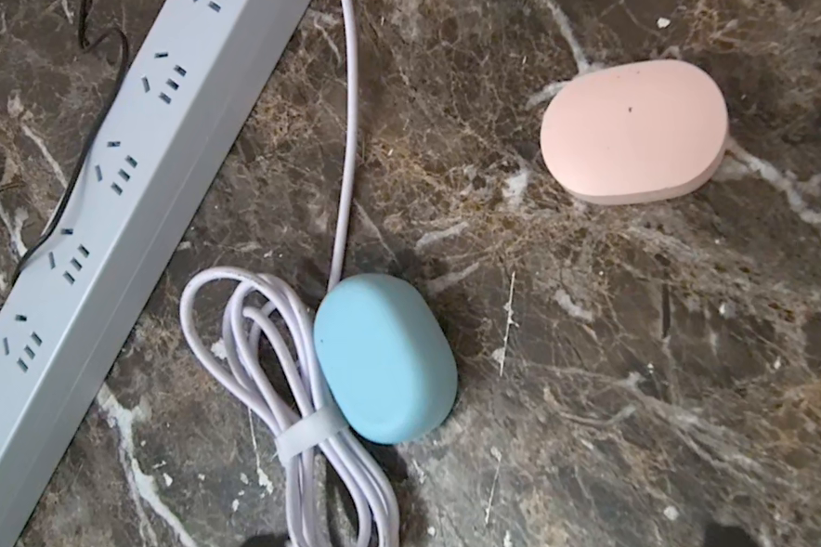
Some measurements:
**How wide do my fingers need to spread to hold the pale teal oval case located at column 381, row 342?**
Close to 4.5 cm.

